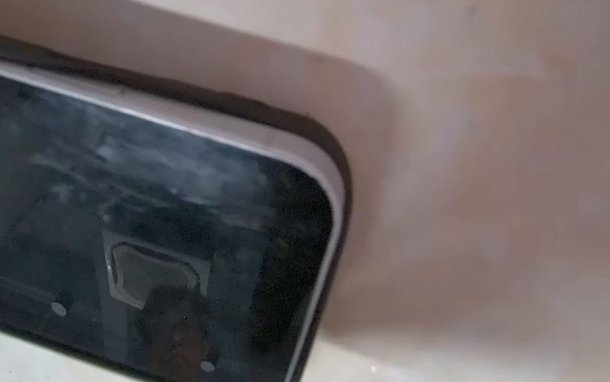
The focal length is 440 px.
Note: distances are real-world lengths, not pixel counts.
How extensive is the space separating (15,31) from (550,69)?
0.102m

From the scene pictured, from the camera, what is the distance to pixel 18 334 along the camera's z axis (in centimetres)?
11.2

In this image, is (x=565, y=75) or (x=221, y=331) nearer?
(x=565, y=75)

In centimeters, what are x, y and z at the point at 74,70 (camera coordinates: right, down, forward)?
(-4.4, -2.1, 8.1)

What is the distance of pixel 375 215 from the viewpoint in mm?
94

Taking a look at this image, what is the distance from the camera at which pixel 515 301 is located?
0.323 feet

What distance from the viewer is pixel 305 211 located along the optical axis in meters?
0.084

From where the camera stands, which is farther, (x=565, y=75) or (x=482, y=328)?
(x=482, y=328)

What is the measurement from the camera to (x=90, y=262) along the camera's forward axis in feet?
0.322

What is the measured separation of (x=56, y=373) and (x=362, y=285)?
0.098 m

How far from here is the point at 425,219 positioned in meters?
0.093

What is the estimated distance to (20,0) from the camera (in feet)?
0.272

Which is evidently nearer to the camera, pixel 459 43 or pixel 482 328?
pixel 459 43

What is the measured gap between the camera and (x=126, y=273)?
0.098 m

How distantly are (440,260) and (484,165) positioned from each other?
0.070ft

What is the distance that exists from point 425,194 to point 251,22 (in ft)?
0.151

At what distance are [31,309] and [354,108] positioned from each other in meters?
0.092

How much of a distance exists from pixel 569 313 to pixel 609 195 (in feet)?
0.085

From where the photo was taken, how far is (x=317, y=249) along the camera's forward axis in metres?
0.088

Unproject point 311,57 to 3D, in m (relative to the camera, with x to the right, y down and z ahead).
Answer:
(0.001, -0.023, 0.082)

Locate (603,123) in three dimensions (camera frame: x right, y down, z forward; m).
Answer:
(0.052, -0.011, 0.081)
